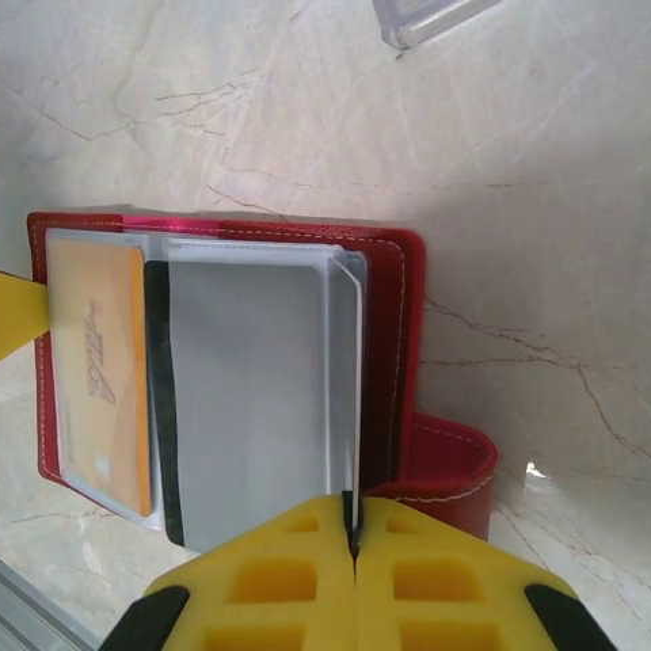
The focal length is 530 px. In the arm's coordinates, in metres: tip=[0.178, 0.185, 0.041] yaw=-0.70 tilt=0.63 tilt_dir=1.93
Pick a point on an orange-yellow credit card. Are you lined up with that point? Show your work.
Orange-yellow credit card: at (102, 368)
Going straight down, the gripper lands at: (427, 465)
Error right in the image: about -0.111 m
Error up in the image: about 0.010 m
Image right, in the arm's axes = (cos(yaw), sin(yaw)) = (cos(-0.70), sin(-0.70)) = (0.765, -0.644)
Image up, in the arm's axes = (-sin(yaw), cos(yaw)) = (0.644, 0.765)
Move = error right * image right + error up * image up = -0.111 * (0.765, -0.644) + 0.010 * (0.644, 0.765) = (-0.078, 0.079) m
New position = tip + move = (0.178, 0.185) + (-0.078, 0.079) = (0.100, 0.264) m
Distance to move = sqrt((-0.078)^2 + 0.079^2) = 0.111 m
Lined up (within 0.02 m)? 0.111 >= 0.02, so no
